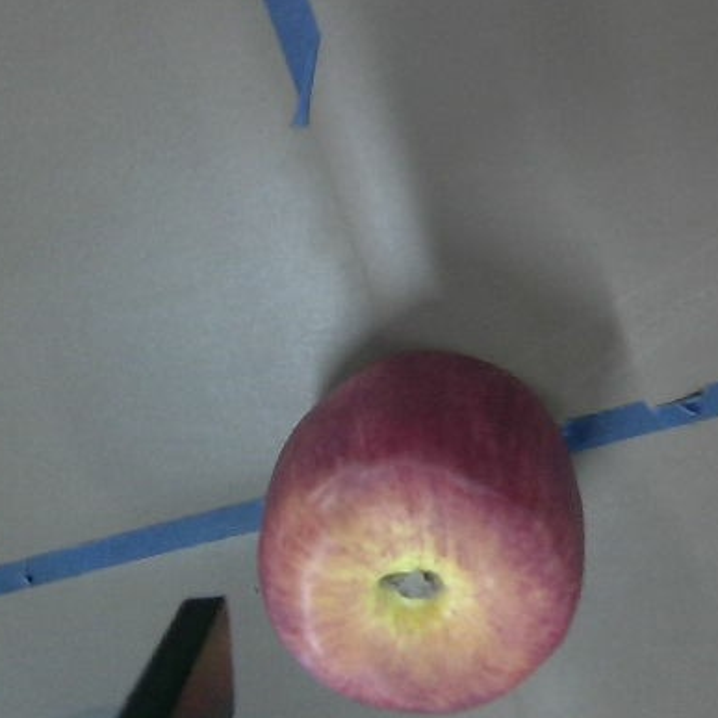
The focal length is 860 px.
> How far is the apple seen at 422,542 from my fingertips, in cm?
2.2 centimeters in a straight line.
